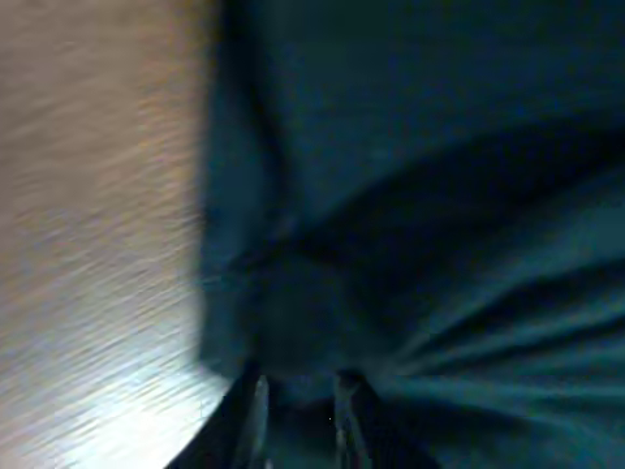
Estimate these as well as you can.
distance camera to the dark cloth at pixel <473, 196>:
10.7 cm
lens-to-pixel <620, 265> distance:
11.1 cm
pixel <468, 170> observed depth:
10.5 cm
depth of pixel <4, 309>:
10.2 cm
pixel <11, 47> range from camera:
8.7 cm
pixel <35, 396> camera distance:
11.0 cm
